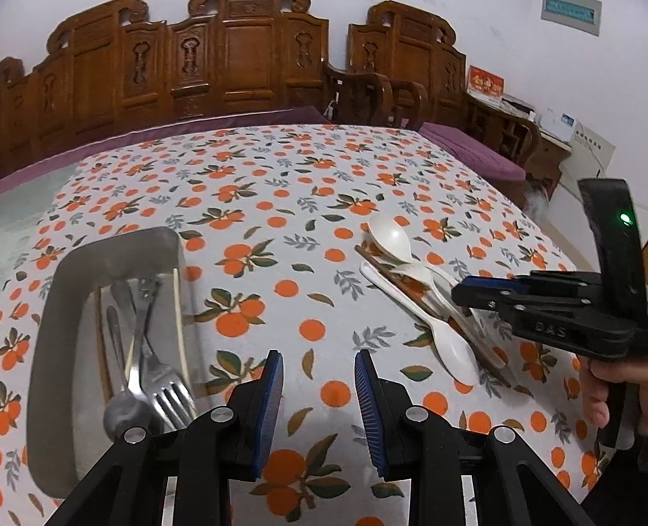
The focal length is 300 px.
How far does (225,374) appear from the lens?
194 mm

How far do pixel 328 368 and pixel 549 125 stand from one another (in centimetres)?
199.9

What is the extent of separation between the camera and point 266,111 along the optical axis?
112.2 cm

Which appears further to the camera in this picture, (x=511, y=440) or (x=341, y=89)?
(x=341, y=89)

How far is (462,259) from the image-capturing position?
327 mm

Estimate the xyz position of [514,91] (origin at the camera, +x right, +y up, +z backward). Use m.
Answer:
(1.234, 1.152, -1.382)

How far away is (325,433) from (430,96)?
63.75 inches

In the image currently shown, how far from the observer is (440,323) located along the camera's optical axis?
0.232 m

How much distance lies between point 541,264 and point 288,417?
15.95 inches

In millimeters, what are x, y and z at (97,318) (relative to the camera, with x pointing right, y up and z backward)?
(-204, -46, -205)

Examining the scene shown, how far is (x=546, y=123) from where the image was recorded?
4.248 ft

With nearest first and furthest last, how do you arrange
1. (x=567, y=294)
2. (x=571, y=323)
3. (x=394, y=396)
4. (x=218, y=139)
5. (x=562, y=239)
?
(x=394, y=396)
(x=571, y=323)
(x=567, y=294)
(x=218, y=139)
(x=562, y=239)

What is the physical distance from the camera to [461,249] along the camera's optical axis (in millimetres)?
343

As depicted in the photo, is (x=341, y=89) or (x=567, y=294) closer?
(x=567, y=294)

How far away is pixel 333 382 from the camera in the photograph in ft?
0.656

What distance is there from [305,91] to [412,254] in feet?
3.714

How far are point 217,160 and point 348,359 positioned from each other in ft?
1.317

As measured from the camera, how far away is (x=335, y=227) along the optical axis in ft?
1.116

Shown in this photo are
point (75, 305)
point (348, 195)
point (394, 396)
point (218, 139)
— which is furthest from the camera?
point (218, 139)

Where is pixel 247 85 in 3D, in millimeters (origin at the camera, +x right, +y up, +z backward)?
(-319, 763, -1062)

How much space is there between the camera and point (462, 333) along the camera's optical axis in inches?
9.71

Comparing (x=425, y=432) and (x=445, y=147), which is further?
(x=445, y=147)

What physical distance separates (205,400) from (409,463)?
0.507 ft
